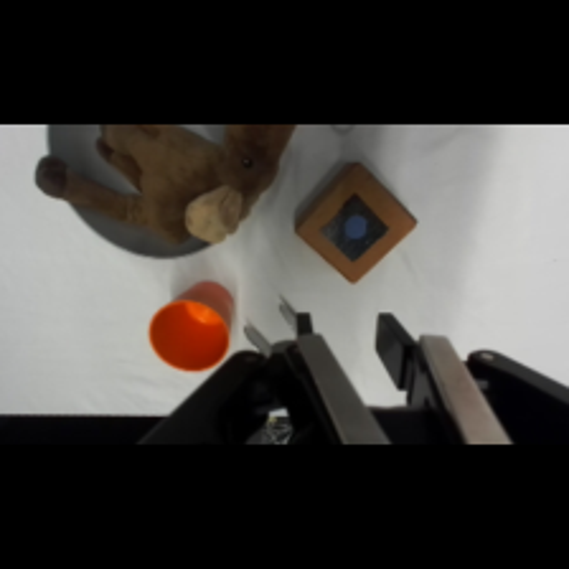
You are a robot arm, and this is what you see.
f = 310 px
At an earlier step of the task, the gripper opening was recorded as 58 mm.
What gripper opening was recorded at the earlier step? The recorded gripper opening was 58 mm.
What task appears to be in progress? Tabletop object manipulation with a gripper
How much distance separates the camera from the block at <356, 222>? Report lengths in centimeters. 30.6 cm.
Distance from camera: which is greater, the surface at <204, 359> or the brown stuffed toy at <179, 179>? The surface at <204, 359>.
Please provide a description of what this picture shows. A robotic gripper is positioned above a white surface holding an orange cup, a brown box-like block, and a brown plush toy resting on a round gray dish.
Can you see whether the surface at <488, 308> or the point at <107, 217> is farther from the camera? The surface at <488, 308>.
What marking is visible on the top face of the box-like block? It bears a dark square with a blue circle at its center.
